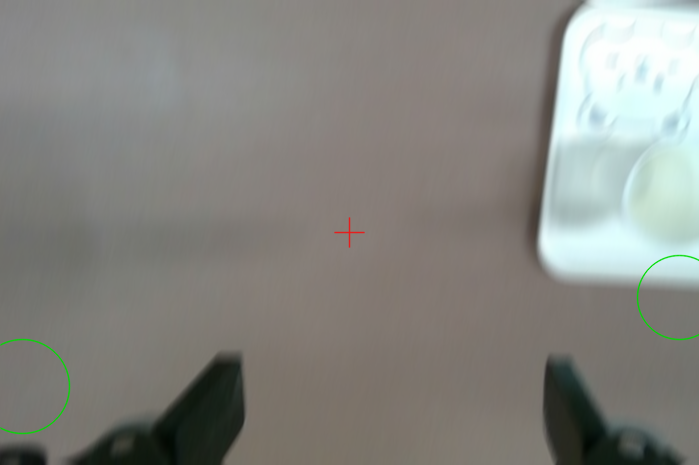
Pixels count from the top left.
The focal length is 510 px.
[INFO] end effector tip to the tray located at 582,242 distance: 302 mm
